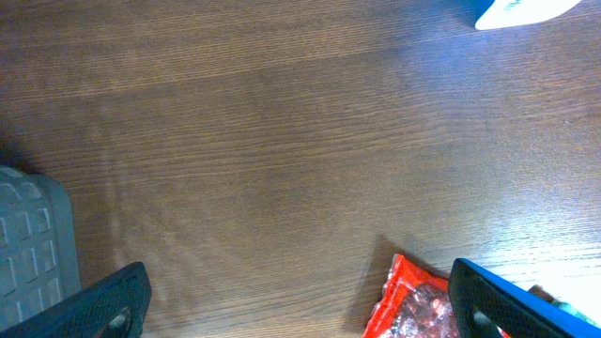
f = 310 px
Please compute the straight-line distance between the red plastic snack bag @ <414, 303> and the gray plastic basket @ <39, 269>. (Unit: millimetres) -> 351 millimetres
